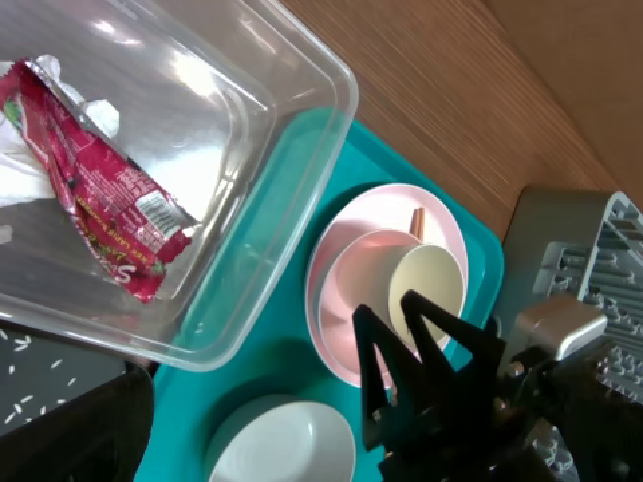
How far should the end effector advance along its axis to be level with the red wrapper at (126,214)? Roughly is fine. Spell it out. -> Seventeen centimetres.
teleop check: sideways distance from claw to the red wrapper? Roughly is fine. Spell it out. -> Fourteen centimetres left.
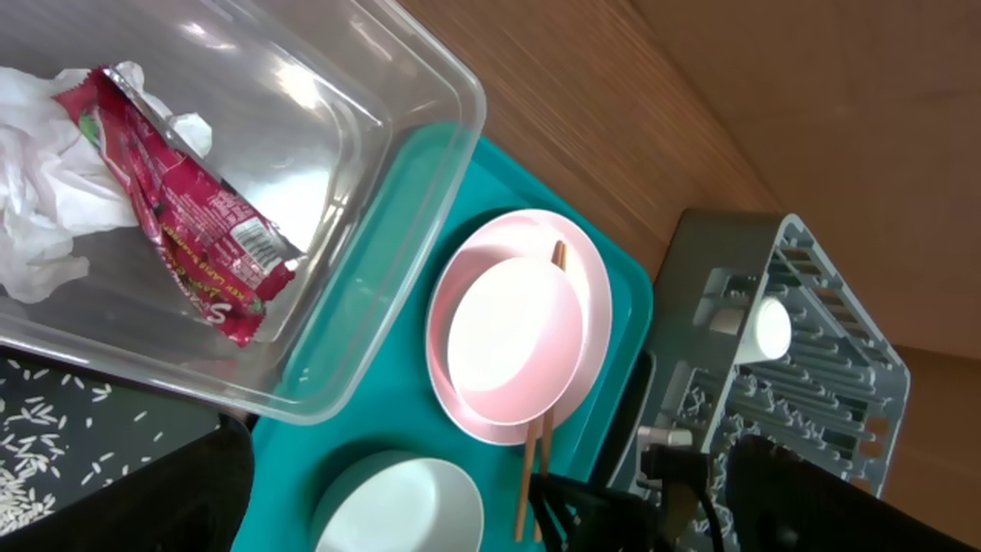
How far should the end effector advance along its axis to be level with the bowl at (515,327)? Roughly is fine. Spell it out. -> Twenty-seven centimetres.
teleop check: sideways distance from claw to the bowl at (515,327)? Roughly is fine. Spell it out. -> Two centimetres right.
